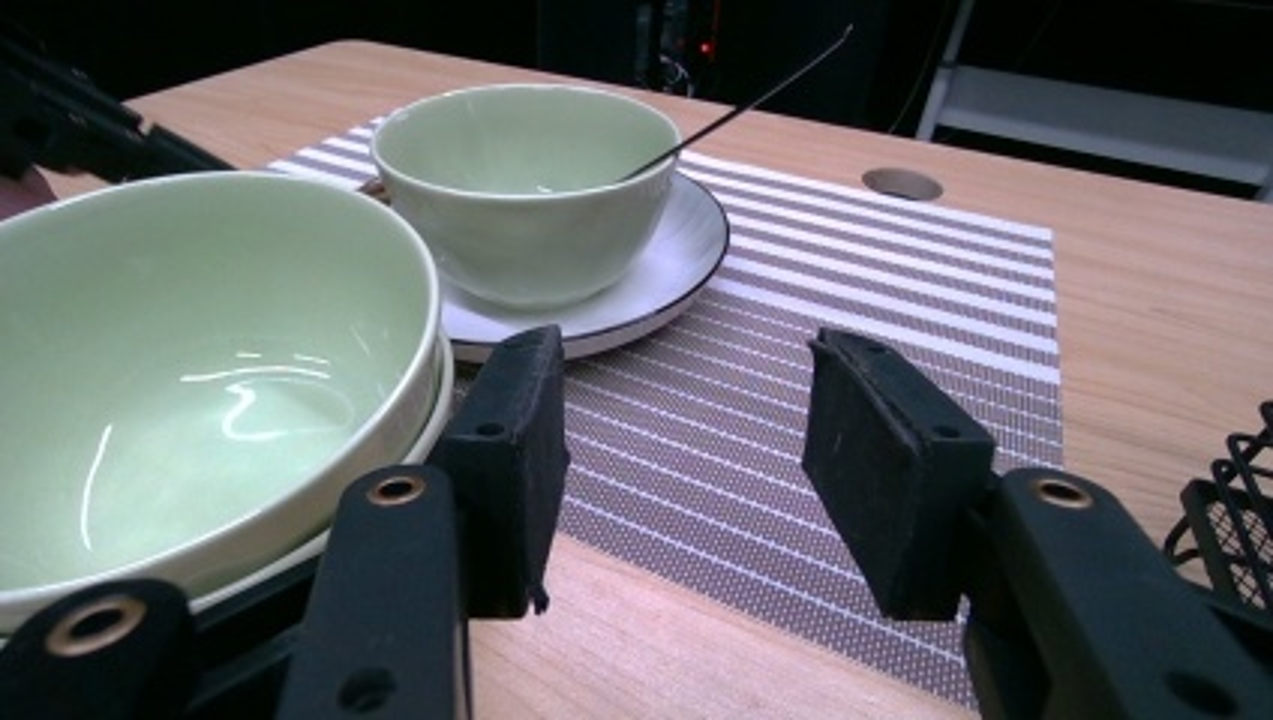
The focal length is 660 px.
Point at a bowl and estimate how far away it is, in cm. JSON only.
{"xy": [505, 157], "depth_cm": 31.3}
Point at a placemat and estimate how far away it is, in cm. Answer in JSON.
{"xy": [926, 277], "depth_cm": 32.4}
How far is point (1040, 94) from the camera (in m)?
1.54
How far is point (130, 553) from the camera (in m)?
0.16
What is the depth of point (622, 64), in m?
1.51
